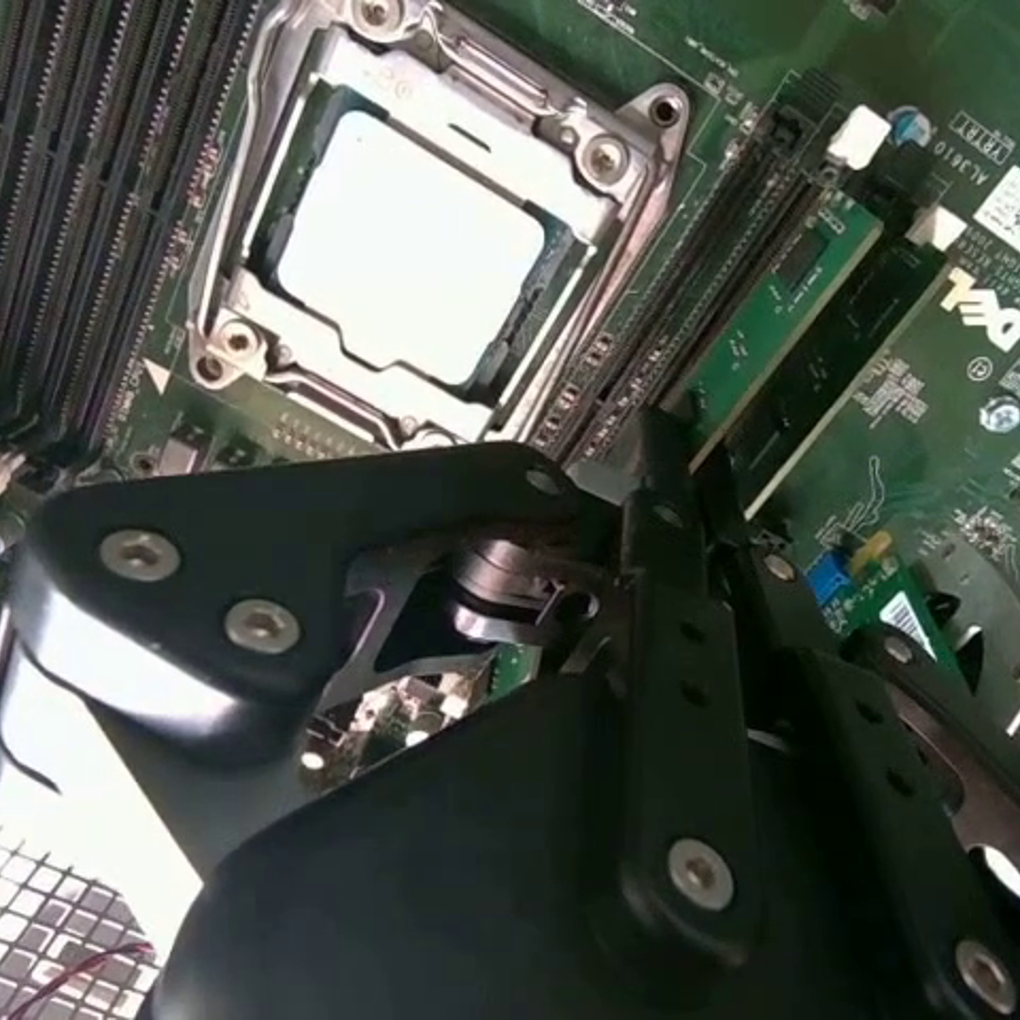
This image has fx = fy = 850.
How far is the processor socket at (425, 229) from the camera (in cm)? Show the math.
Real span ≈ 7.6 cm
Endpoints: (238, 167), (617, 294)
Span in pixels = √((617 − 238)² + (294 − 167)²) = 400 px
Depth = focal length × real span / span in pixels = 850 × 7.6 / 400 = 16.1 cm
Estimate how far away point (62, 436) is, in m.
0.190
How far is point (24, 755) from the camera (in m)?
0.079
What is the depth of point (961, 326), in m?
0.171
